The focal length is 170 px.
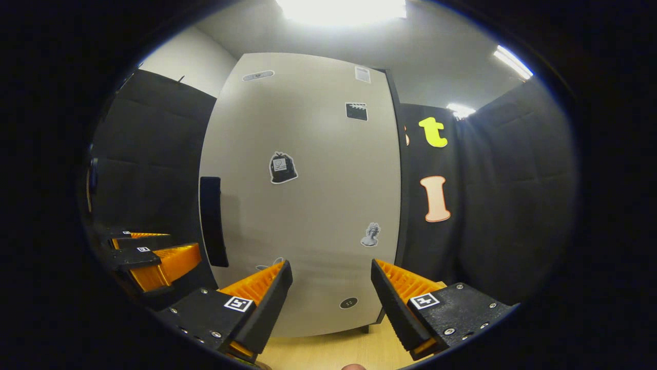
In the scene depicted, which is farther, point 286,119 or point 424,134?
point 424,134

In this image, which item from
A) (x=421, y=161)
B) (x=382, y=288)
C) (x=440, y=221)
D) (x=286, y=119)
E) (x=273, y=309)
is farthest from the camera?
(x=421, y=161)

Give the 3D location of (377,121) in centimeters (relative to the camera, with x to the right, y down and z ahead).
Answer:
(8.0, -12.5, 24.4)

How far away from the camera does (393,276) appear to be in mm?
107

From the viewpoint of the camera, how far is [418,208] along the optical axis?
838mm

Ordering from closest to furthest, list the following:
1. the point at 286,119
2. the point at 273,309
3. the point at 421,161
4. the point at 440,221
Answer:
1. the point at 273,309
2. the point at 286,119
3. the point at 440,221
4. the point at 421,161

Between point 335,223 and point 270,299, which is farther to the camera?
point 335,223

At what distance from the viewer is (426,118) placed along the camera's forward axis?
1.11 meters

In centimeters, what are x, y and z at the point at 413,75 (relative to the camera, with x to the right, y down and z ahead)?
(85.1, -129.4, 111.4)

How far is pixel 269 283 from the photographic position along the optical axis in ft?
0.33

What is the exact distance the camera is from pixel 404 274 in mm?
104

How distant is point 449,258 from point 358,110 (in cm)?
100.8

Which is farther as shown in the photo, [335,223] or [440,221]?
[440,221]

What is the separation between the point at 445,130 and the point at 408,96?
1.667 feet

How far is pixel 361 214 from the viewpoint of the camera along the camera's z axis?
0.23m

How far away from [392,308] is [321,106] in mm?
274

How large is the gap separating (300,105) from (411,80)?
167.3cm

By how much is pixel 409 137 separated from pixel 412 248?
0.86 metres

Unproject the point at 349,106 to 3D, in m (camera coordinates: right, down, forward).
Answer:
(0.032, -0.149, 0.232)

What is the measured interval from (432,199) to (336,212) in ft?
2.85

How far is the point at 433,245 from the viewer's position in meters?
0.74

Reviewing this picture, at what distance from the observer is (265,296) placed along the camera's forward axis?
0.08m

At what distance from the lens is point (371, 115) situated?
0.793ft
